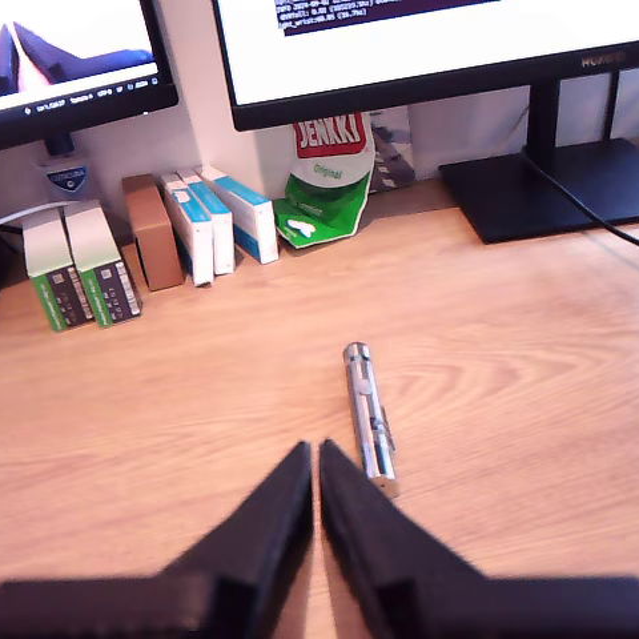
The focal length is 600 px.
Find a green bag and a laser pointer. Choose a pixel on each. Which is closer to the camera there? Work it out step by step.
Green bag: at (324, 187), depth ≈ 56.9 cm
Laser pointer: at (372, 421), depth ≈ 29.9 cm
Comparison: 29.9 < 56.9
Closer: laser pointer
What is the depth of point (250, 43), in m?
0.439
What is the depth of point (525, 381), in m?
0.334
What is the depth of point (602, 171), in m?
0.553
